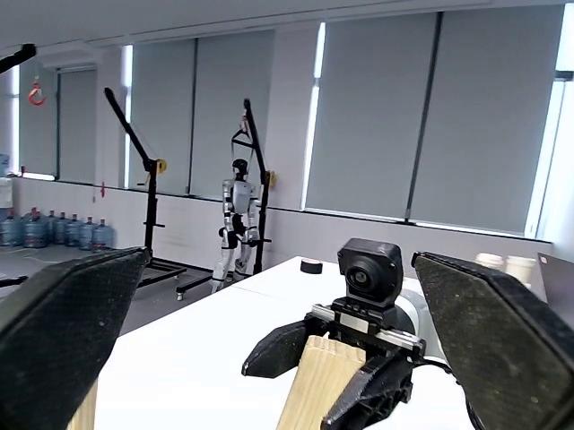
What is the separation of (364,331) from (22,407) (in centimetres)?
18.2

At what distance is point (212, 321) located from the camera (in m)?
0.60

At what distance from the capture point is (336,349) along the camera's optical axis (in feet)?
0.56

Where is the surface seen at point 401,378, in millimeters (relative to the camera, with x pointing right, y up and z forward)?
(70, -89, 168)

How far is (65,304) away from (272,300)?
0.71 m

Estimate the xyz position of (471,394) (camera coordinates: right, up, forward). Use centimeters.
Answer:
(4.5, -3.9, 6.7)

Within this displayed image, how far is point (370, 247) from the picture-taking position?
217mm

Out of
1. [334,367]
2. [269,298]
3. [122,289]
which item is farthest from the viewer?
[269,298]

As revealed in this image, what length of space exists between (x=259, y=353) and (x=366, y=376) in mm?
63

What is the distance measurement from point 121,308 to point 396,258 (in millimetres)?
190

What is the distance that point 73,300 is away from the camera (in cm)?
6.4

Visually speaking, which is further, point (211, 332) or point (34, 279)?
point (211, 332)

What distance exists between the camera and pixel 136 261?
8.9 cm

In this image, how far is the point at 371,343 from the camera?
7.59 inches

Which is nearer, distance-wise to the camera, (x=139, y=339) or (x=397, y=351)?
(x=397, y=351)

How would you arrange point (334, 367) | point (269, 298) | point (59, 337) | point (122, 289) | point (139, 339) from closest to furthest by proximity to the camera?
point (59, 337) < point (122, 289) < point (334, 367) < point (139, 339) < point (269, 298)

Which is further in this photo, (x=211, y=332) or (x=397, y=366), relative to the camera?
(x=211, y=332)

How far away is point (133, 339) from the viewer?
49.9 cm

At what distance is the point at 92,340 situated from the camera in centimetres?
7.0

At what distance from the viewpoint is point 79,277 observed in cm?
6.6

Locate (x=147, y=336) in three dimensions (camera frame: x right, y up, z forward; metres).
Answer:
(-0.264, -0.193, 0.518)

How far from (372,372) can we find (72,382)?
146mm

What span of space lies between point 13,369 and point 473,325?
96mm
